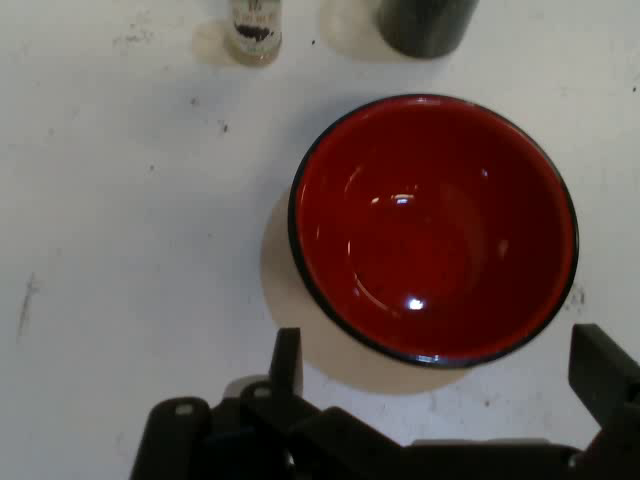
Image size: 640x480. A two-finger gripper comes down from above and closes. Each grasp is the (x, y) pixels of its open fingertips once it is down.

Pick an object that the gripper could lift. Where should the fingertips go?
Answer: [[357, 96], [396, 215]]

